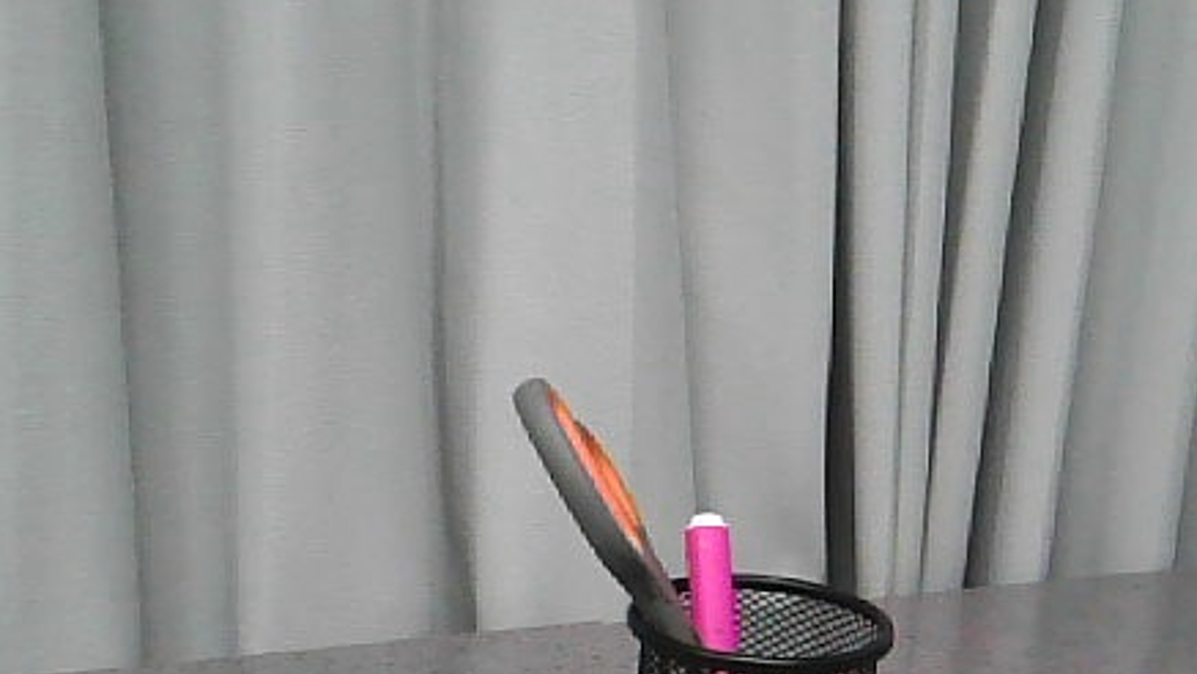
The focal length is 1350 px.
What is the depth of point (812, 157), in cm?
74.3
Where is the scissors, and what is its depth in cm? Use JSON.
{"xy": [582, 467], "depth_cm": 41.9}
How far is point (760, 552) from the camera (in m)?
0.792
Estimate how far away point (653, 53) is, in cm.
65.0
